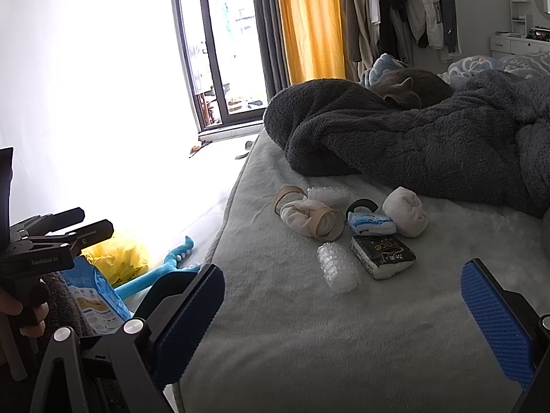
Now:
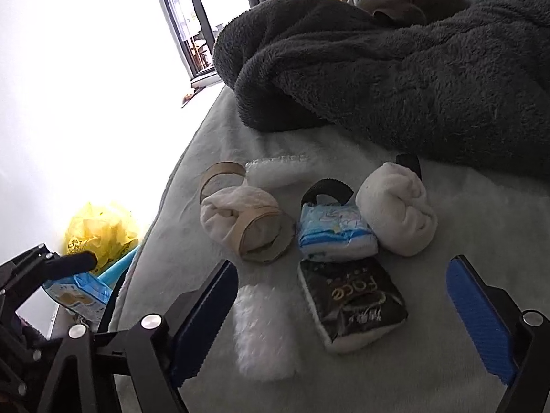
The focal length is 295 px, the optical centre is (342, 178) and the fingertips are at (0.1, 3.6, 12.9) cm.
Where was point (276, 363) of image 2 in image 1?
[348, 277]
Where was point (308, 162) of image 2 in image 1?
[348, 191]
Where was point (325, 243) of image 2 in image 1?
[369, 224]
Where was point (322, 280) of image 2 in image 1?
[368, 242]
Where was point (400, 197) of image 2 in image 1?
[409, 201]
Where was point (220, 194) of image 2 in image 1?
[298, 201]
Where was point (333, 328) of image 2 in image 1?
[377, 261]
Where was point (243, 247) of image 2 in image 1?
[317, 231]
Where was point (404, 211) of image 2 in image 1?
[410, 208]
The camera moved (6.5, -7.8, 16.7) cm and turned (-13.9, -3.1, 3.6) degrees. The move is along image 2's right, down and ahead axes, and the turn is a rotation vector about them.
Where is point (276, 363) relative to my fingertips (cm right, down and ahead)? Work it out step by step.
Match in image 1: (348, 277)
Lens distortion: too large to triangulate
Estimated depth: about 13.8 cm
Right of the camera: about -3.7 cm
Down from the camera: about 10.3 cm
Offset = (right, down, depth) - fingertips = (-3.7, 10.3, 13.8) - (0.1, 3.6, 12.9) = (-3.8, 6.7, 0.9) cm
Would the fingertips close on that exact spot? no
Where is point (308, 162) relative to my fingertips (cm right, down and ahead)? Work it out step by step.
Match in image 1: (348, 191)
Lens distortion: small
With the camera's turn undone = (348, 191) rotated by (13.9, 3.1, -3.6) degrees = (363, 118)
Shift in x = 363 - 308 = 55 px
Pixels from centre = 363 - 342 = 21 px
Depth = (focal length * move right - pixels from centre * move ahead) / shift = (295 * 6.5 - 21 * 16.7) / 55 = (1917.5 - 350.7) / 55 = 1566.8 / 55 = 28.5 cm
Right of the camera = (x - centre x) * depth / focal length = (308 - 342) * 28.5 / 295 = -3.3 cm
Down from the camera = (y - centre y) * depth / focal length = (162 - 178) * 28.5 / 295 = -1.5 cm
Offset = (right, down, depth) - fingertips = (-3.3, -1.5, 28.5) - (0.1, 3.6, 12.9) = (-3.4, -5.1, 15.6) cm
Would the fingertips close on that exact spot? no
